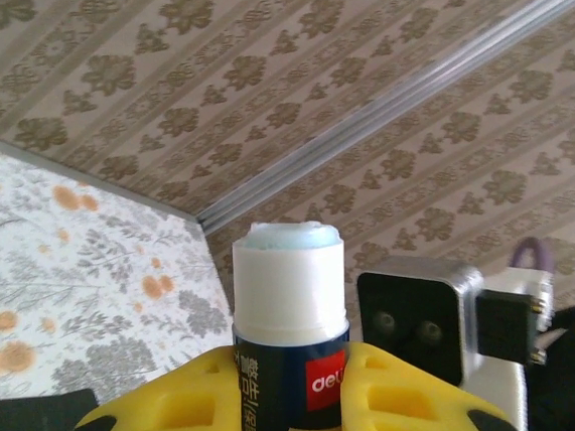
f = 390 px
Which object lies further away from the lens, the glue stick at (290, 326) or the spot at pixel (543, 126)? The spot at pixel (543, 126)
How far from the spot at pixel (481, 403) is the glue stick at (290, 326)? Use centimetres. 3.5 centimetres
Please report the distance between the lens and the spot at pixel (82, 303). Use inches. 18.9 inches
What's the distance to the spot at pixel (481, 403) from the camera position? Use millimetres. 65 millimetres
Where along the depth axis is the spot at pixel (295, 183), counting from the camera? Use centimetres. 87.3 centimetres
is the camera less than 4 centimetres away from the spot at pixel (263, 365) No
